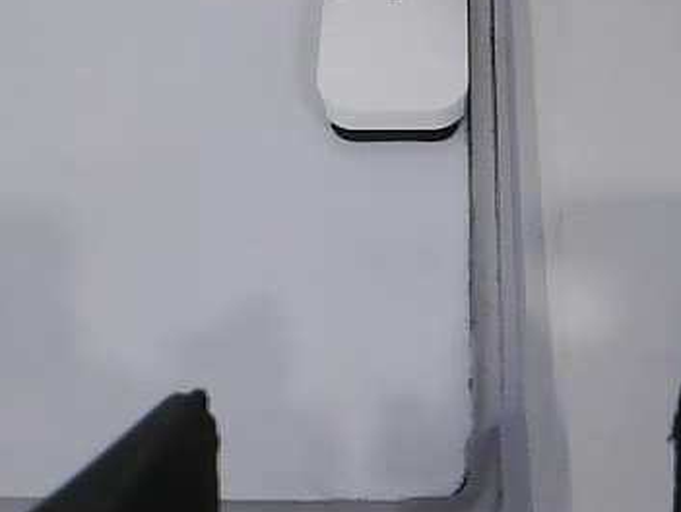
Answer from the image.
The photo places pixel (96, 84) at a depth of 0.439 metres.
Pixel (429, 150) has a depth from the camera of 0.397 metres.
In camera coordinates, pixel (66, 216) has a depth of 0.394 metres.
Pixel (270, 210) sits 0.388 metres from the camera.
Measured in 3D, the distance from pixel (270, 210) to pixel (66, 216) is 0.080 metres.
